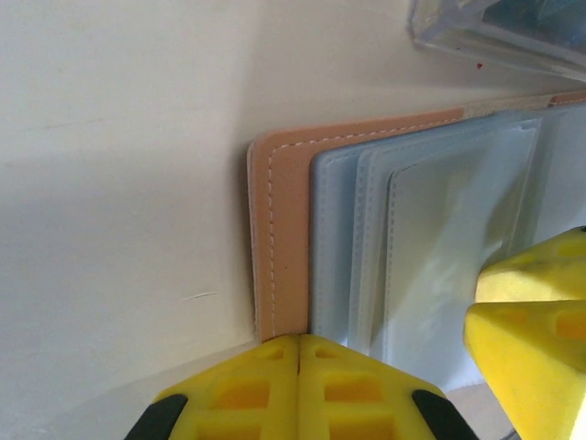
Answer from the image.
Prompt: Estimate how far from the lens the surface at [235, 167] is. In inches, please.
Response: I'd say 3 inches.

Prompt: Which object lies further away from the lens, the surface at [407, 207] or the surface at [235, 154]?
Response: The surface at [407, 207] is further.

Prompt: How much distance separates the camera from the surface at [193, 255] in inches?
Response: Close to 3 inches.

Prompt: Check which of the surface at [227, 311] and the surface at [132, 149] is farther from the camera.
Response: My answer is the surface at [227, 311].

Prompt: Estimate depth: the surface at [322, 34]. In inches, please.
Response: 3 inches.

